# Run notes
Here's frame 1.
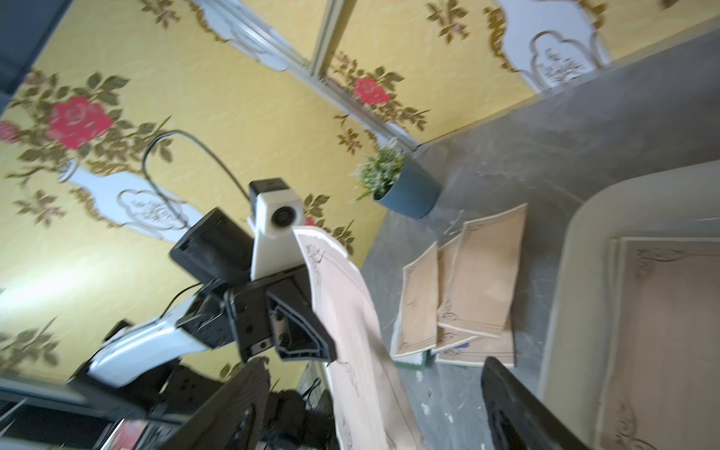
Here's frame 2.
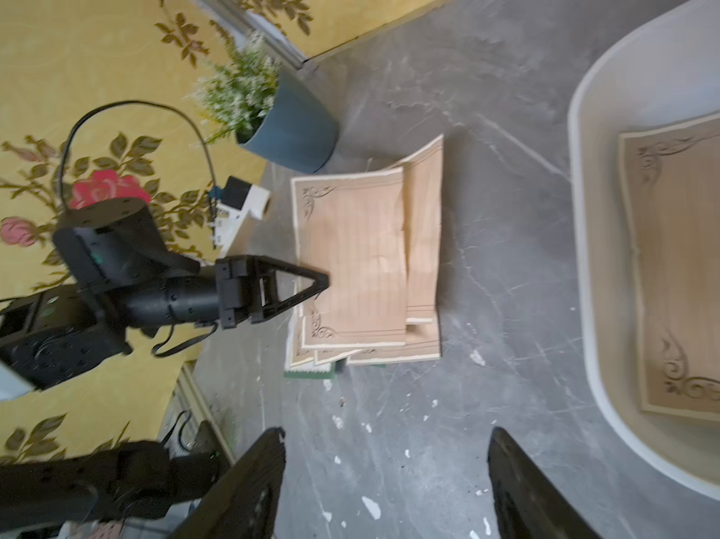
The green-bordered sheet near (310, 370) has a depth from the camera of 41.1 cm.
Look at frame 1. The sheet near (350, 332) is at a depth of 15.6 cm.
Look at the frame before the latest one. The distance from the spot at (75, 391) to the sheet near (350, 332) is 46.9 cm.
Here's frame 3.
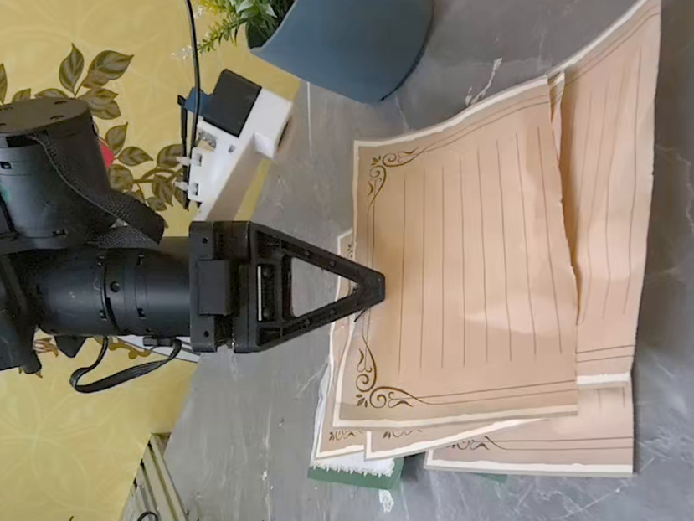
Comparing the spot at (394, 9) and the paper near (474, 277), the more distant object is the spot at (394, 9).
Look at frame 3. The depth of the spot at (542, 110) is 34.6 cm.
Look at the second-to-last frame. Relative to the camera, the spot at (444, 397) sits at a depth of 28.1 cm.
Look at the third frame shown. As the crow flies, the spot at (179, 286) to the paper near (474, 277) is 16.7 cm.
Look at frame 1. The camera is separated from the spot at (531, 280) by 33.5 cm.
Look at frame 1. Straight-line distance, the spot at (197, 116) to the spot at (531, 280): 81.1 cm.
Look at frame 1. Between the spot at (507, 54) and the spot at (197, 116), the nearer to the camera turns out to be the spot at (507, 54).
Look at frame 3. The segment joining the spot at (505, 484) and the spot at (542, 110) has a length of 20.0 cm.
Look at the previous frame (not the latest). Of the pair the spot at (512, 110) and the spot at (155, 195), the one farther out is the spot at (155, 195).
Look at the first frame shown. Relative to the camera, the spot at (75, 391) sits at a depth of 35.2 cm.
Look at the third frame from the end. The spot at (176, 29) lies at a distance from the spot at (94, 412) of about 75.3 cm.
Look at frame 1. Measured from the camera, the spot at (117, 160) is 60.5 cm away.
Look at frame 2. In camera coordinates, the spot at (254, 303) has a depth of 27.8 cm.
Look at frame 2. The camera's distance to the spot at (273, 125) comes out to 43.7 cm.
